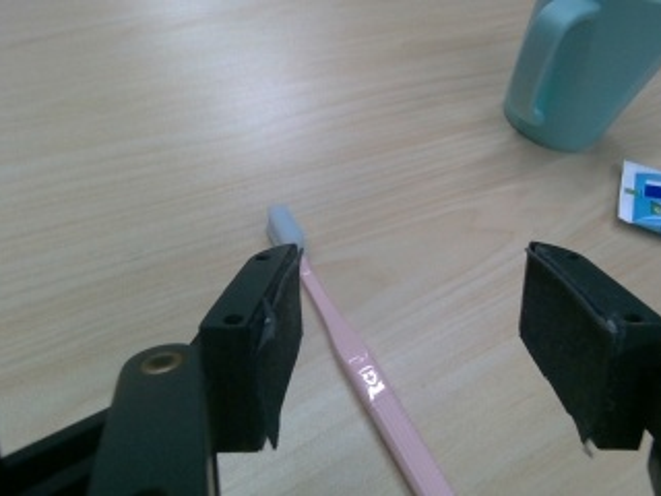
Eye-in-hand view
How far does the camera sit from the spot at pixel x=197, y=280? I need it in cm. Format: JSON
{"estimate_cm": 20.4}
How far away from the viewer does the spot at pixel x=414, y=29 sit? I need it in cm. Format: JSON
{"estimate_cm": 35.7}
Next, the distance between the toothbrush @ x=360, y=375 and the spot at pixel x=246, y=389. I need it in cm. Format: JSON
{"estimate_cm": 11.7}
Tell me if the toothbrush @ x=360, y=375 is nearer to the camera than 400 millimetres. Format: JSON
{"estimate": true}
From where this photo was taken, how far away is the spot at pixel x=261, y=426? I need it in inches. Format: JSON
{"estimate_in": 2.9}
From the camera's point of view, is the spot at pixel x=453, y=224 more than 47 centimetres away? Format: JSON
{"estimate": false}
